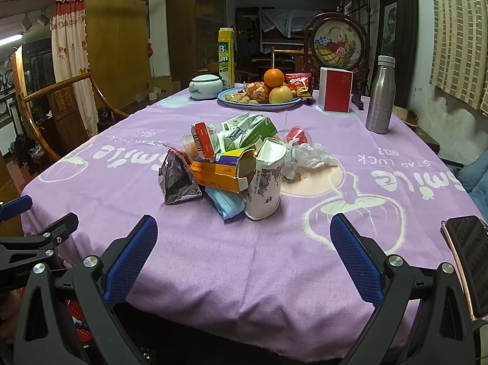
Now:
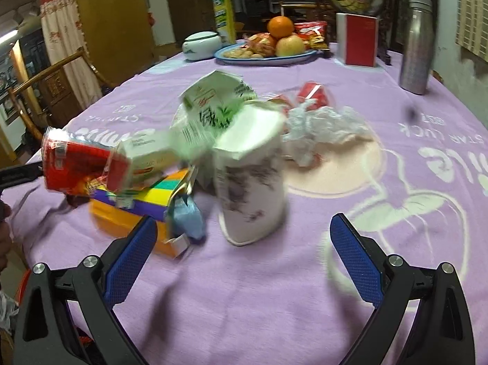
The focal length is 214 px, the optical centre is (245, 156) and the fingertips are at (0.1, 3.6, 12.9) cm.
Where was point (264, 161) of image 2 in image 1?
[278, 168]
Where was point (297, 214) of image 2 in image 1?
[287, 205]
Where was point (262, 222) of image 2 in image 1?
[270, 204]
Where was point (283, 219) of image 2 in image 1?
[278, 207]
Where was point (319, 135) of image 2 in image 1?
[300, 160]
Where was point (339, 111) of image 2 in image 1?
[313, 146]
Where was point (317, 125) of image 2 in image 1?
[299, 154]
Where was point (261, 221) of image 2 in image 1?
[270, 204]
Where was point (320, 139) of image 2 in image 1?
[300, 164]
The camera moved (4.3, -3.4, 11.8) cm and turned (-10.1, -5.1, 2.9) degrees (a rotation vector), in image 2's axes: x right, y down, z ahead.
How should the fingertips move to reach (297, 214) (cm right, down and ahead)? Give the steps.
Match in image 1: (287, 205)
Lens distortion: small
Corrected for the turn = (287, 205) rotated by (10.1, 5.1, -2.9) degrees = (307, 164)
Parallax in y = 164 - 214 = -50 px
Pixels from centre = 164 - 156 = 8 px
Depth = (focal length × move down - pixels from centre × move ahead) / parallax = (214 × (-3.4) - 8 × 11.8) / (-50) = (-727.6 - 94.4) / (-50) = -822 / (-50) = 16.4 cm
Right of the camera ≈ 4.2 cm
Down from the camera ≈ 4.7 cm
Offset = (right, down, depth) - fingertips = (4.2, 4.7, 16.4) - (0.1, 3.6, 12.9) = (4.1, 1.1, 3.5) cm
Would the fingertips close on that exact spot? no
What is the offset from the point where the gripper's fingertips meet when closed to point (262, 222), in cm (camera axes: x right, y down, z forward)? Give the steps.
Match in image 1: (270, 204)
Lens distortion: small
Corrected for the turn = (270, 204) rotated by (10.1, 5.1, -2.9) degrees = (290, 164)
Parallax in y = 164 - 222 = -58 px
Pixels from centre = 164 - 156 = 8 px
Depth = (focal length × move down - pixels from centre × move ahead) / parallax = (214 × (-3.4) - 8 × 11.8) / (-58) = (-727.6 - 94.4) / (-58) = -822 / (-58) = 14.2 cm
Right of the camera = (x - centre x) × depth / focal length = (262 - 245) × 14.2 / 214 = 1.1 cm
Down from the camera = (y - centre y) × depth / focal length = (222 - 156) × 14.2 / 214 = 4.4 cm
Offset = (right, down, depth) - fingertips = (1.1, 4.4, 14.2) - (0.1, 3.6, 12.9) = (1.0, 0.8, 1.3) cm
Would the fingertips close on that exact spot? maybe
